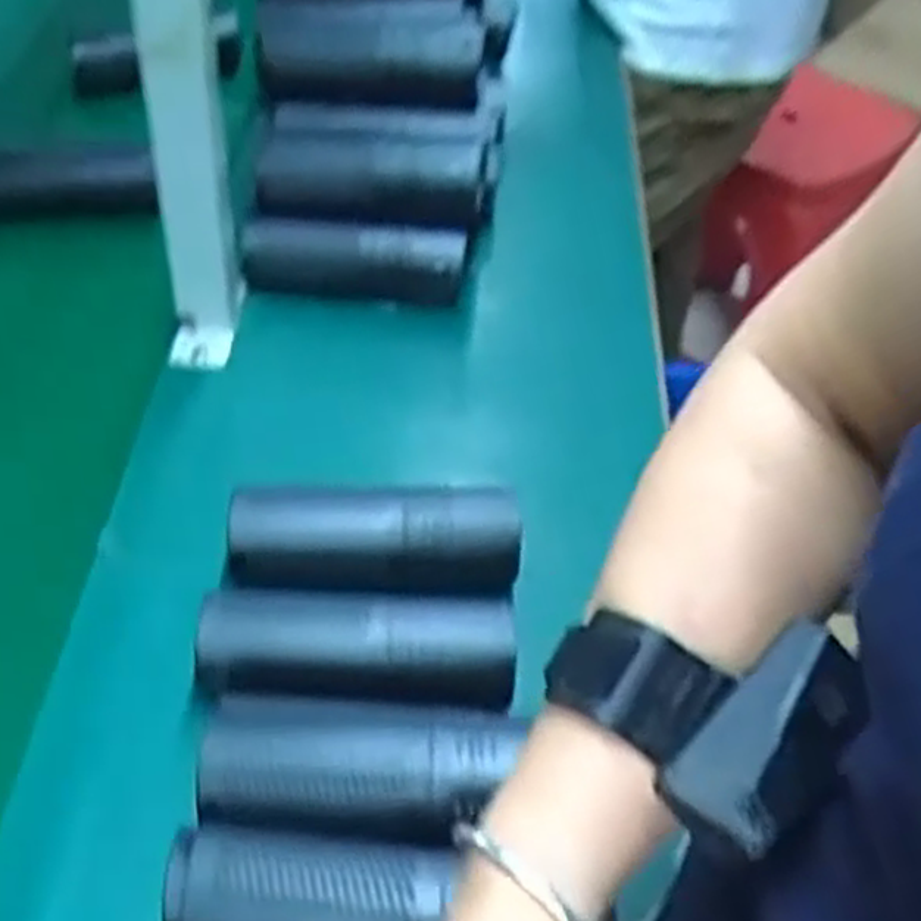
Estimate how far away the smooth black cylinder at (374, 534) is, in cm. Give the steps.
Opposite edges: (227, 542), (521, 542)
Actual span ≈ 16.8 cm
Span in pixels = 521 − 227 = 294 px
Focal length ≈ 1130 px
Depth = focal length × actual span / span in pixels = 1130 × 16.8 / 294 = 64.6 cm
